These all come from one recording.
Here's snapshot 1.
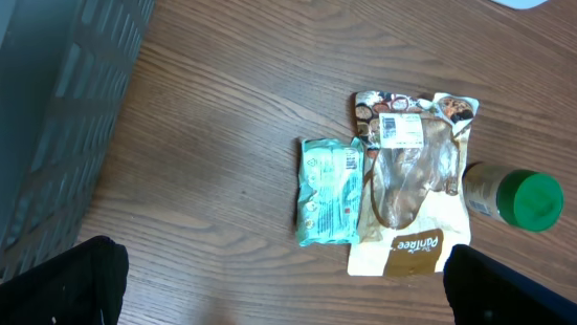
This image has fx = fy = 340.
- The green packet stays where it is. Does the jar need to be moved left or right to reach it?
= left
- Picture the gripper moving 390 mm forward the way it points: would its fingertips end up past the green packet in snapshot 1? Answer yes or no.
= yes
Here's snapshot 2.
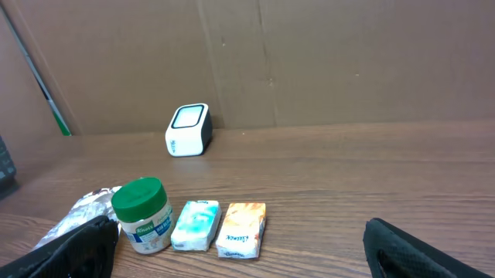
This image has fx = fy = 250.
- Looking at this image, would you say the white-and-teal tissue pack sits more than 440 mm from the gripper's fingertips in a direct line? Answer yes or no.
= no
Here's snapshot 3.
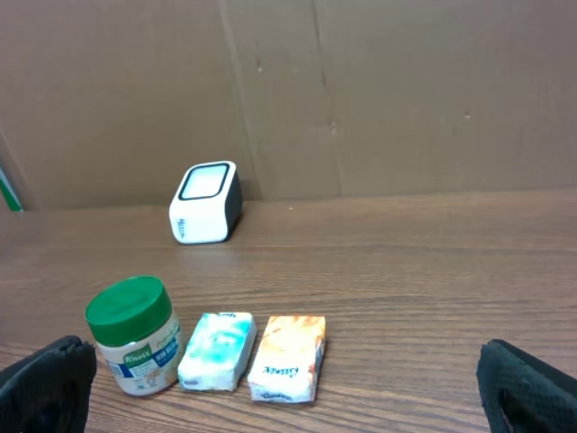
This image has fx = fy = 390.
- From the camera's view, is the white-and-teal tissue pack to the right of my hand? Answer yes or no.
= no
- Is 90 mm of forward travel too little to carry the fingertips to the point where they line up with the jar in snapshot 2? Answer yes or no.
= yes
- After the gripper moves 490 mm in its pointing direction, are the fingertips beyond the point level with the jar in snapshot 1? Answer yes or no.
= yes
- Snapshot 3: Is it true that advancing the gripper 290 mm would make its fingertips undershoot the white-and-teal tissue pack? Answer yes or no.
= no
